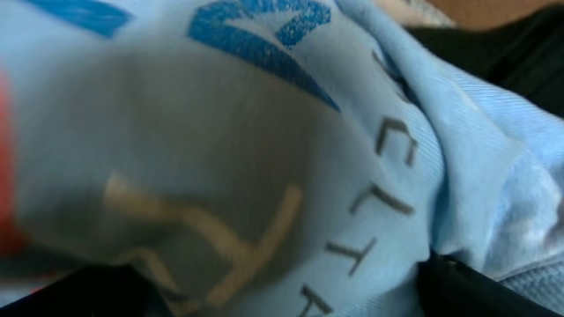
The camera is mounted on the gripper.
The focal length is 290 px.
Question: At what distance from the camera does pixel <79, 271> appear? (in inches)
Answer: 2.8

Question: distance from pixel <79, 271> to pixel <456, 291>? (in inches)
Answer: 3.8

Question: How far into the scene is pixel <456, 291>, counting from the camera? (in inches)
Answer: 2.9

